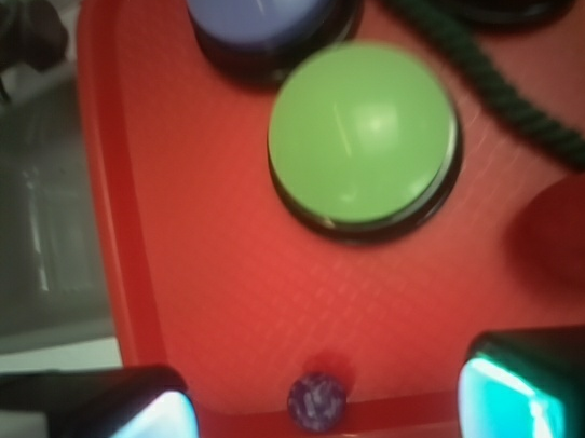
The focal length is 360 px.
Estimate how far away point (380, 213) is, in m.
0.13
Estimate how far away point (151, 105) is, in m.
0.19
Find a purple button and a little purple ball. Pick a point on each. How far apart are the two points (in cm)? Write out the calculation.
Purple button: pixel (243, 23), depth ≈ 14.4 cm
Little purple ball: pixel (317, 395), depth ≈ 15.2 cm
Gap across the image ≈ 16.1 cm
Depth gap = 15.2 - 14.4 = 0.8 cm
Total distance = √(gap across the image² + depth gap²) = √(16.1² + 0.8²) = 16.1 cm
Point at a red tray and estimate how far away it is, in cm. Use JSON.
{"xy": [229, 293], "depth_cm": 18.1}
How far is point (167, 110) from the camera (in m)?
0.19
